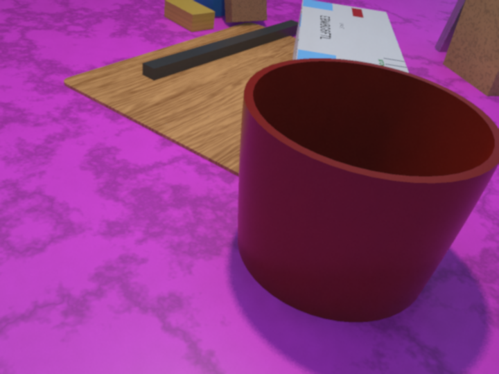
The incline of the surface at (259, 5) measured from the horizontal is 71 deg.
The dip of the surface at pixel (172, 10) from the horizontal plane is 90 deg.
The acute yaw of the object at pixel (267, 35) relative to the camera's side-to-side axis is 51 deg.
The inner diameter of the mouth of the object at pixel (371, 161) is 122 mm.
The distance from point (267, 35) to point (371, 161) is 298 mm.
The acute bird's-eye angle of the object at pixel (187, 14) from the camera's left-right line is 49 deg.
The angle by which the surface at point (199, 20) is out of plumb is 0 deg.
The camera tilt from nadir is 55 deg.
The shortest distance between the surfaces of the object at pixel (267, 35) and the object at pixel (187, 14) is 56 mm.
